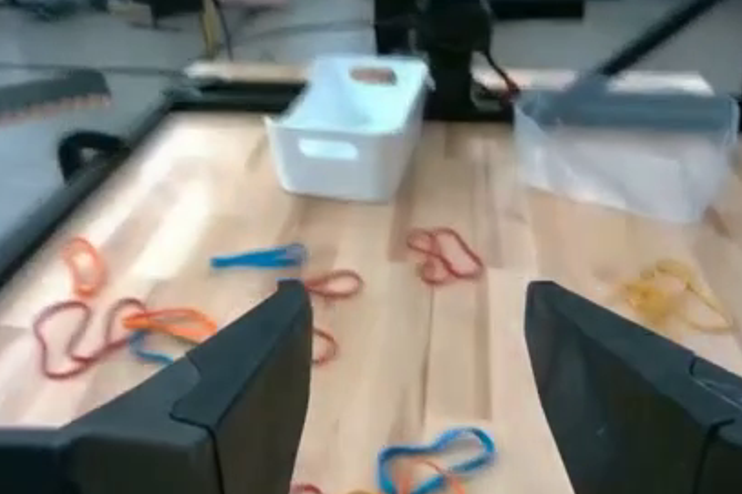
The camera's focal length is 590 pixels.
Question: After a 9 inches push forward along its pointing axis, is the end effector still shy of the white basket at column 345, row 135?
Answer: Yes

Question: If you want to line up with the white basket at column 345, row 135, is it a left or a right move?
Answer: left

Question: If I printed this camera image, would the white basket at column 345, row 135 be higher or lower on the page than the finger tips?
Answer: Higher

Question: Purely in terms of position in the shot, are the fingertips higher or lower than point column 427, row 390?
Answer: Higher

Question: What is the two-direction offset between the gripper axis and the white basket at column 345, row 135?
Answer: 1.3 inches to the left; 2.9 inches down

